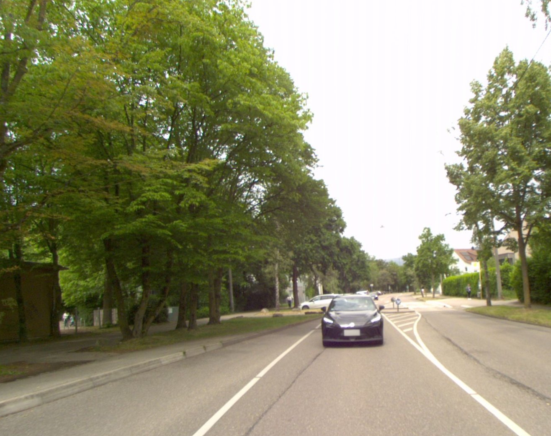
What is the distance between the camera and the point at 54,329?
70.9 ft

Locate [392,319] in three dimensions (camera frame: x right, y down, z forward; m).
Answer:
(6.50, 5.45, 19.52)

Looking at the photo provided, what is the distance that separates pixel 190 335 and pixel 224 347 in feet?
19.7

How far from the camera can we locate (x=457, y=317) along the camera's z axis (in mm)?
19353

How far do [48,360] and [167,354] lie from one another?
12.9ft

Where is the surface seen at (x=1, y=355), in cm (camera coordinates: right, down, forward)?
(-922, 483, 1427)

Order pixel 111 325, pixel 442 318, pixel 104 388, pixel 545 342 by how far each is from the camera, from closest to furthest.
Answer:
pixel 104 388, pixel 545 342, pixel 442 318, pixel 111 325

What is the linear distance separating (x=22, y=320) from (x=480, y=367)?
61.4 ft

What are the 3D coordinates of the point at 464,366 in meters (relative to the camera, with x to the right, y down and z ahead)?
(3.97, 3.02, 7.03)

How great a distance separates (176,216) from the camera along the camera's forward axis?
16.1m

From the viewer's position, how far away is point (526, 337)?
10603 mm

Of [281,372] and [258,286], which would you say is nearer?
[281,372]

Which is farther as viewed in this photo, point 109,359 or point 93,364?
point 109,359

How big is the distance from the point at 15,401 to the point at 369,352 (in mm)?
7360

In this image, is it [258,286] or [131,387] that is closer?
[131,387]

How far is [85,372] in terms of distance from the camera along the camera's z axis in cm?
936

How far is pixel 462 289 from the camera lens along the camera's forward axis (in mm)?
45670

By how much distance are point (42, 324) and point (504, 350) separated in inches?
855

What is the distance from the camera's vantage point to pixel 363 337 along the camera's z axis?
10.9m

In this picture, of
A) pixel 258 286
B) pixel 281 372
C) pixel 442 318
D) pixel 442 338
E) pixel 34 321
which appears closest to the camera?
pixel 281 372

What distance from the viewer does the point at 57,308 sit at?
19.5 meters

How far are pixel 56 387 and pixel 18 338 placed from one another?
15250 millimetres

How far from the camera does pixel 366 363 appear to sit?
794 centimetres
